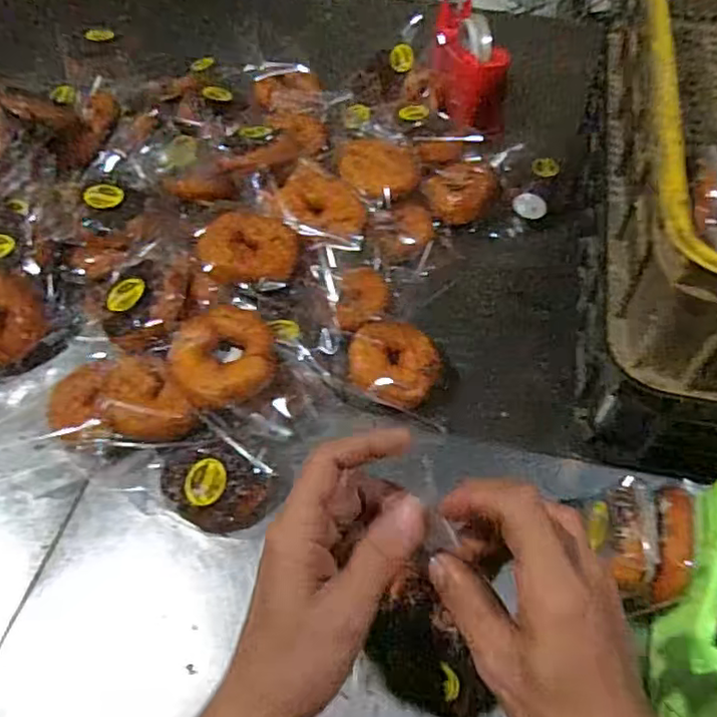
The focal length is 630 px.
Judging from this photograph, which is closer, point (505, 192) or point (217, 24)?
point (505, 192)

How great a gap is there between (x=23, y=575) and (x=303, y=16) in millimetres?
2202

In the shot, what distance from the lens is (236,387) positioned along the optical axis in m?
0.59

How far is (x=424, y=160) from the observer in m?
0.79

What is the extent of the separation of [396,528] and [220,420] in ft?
1.09

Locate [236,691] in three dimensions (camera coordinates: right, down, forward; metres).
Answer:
(-0.054, 0.147, 0.280)

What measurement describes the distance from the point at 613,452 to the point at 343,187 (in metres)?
0.42

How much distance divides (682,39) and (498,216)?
323mm

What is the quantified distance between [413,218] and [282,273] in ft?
0.65

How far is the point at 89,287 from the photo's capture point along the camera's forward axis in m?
0.72

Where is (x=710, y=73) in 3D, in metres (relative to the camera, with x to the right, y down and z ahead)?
(0.435, -0.352, 0.757)

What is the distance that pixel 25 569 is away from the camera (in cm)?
58.4

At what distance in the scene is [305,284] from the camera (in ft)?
2.11

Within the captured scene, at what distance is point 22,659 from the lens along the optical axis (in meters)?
0.53

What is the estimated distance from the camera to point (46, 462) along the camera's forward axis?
24.88 inches

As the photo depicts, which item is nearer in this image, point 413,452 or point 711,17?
point 413,452

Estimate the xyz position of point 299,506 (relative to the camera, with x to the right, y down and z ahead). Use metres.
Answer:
(-0.027, 0.069, 0.296)

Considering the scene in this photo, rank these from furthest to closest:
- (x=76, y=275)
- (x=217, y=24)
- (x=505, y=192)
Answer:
(x=217, y=24) → (x=505, y=192) → (x=76, y=275)

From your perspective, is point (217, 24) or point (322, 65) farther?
point (322, 65)

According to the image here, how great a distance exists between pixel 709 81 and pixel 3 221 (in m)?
0.84

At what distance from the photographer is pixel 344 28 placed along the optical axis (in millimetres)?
2340

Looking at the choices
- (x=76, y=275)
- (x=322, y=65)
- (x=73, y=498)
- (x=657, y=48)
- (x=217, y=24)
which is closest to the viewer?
(x=657, y=48)

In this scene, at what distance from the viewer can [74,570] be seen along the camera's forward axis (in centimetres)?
57.2
